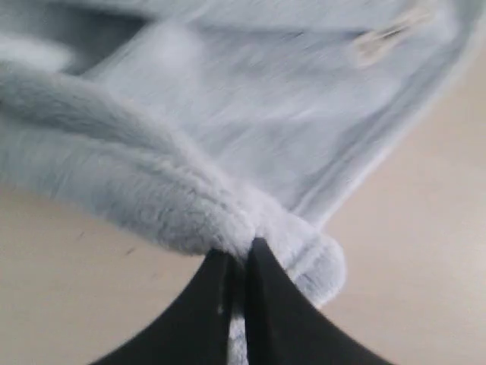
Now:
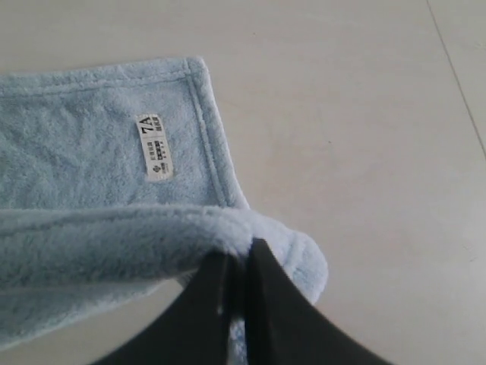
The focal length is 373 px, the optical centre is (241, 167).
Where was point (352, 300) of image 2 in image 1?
out of view
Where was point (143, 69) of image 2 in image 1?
out of view
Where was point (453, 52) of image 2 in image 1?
out of view
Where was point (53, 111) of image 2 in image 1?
out of view
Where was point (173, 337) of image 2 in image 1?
on the gripper
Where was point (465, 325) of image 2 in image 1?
out of view
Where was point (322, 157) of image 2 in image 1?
out of view
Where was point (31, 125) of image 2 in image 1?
out of view
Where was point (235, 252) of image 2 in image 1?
moved
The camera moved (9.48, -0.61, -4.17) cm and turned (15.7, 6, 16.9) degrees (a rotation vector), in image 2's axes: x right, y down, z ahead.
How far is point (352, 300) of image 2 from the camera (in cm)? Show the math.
In image 1: out of view, so can't triangulate
Estimated depth ≈ 30.7 cm
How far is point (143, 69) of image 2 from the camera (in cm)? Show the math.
In image 1: out of view, so can't triangulate
Estimated depth ≈ 33.3 cm
